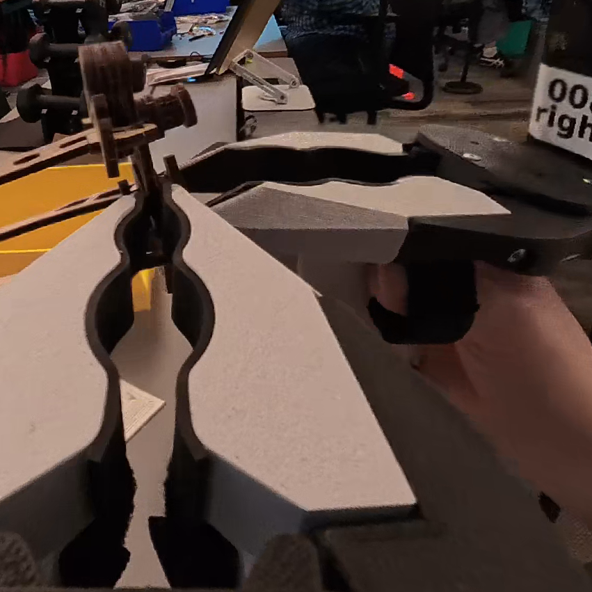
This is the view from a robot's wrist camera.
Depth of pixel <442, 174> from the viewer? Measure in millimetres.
226 millimetres

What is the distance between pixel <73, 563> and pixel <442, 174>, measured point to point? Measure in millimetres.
309 millimetres

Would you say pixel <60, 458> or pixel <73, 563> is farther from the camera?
Pixel <73, 563>

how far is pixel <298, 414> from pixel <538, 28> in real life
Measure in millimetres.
4604 millimetres

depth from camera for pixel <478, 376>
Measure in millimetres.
253 millimetres

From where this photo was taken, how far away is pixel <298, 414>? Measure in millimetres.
79 millimetres

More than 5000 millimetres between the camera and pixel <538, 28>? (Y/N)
N

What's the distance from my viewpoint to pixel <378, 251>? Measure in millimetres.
175 millimetres

